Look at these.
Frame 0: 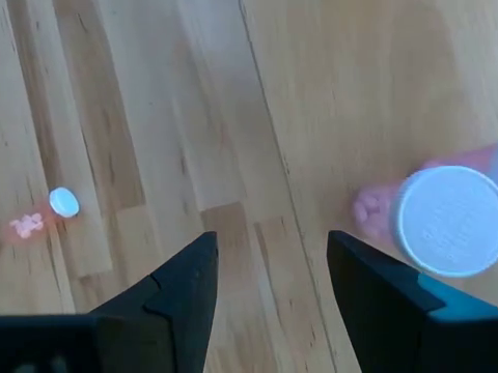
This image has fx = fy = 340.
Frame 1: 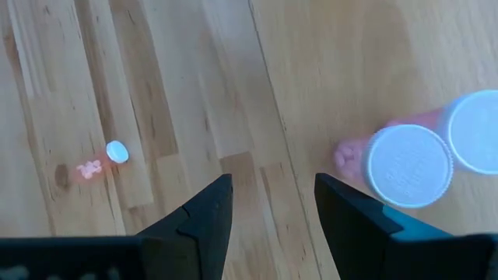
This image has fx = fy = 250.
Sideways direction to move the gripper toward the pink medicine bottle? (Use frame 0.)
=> Left
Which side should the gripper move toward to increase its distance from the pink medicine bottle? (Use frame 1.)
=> Right
